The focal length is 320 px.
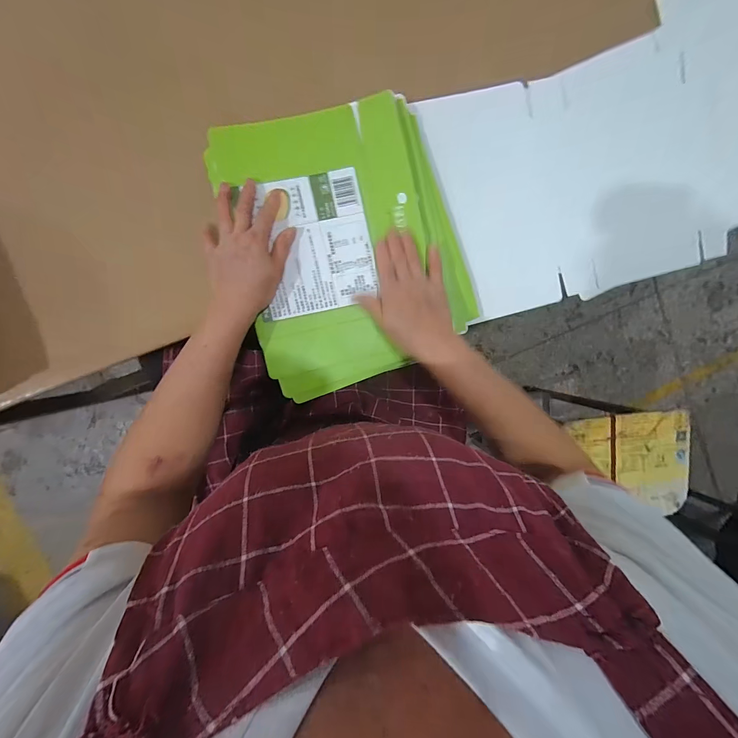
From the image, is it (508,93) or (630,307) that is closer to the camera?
(508,93)

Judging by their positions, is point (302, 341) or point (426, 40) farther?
point (426, 40)

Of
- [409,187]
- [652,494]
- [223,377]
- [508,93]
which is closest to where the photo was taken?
[223,377]

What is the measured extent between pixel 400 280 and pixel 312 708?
352mm

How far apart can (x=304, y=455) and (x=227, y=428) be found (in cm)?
27.2

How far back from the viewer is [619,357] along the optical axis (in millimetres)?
1242

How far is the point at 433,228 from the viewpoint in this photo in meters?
0.398

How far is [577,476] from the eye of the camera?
0.920ft

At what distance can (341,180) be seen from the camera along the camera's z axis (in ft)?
1.271

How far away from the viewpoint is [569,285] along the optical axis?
0.453m

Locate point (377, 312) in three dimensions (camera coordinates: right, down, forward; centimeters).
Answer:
(1.0, -6.7, 38.5)

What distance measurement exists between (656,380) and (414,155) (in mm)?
1429

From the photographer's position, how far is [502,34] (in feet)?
1.561

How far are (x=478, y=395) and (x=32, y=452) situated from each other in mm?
1261

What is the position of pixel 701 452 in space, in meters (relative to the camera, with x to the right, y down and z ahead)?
(1.371, 0.346, 1.329)

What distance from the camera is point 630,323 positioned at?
122.2cm

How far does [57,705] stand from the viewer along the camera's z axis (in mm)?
129

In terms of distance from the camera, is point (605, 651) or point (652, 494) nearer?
point (605, 651)

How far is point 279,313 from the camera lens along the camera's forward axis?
1.258 ft

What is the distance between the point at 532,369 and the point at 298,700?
125.4 cm

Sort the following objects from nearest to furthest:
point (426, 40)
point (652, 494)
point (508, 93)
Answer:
point (508, 93) → point (426, 40) → point (652, 494)

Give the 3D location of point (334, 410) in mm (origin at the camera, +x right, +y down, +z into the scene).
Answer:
(-51, 61, 475)

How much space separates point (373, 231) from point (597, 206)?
1.059 feet
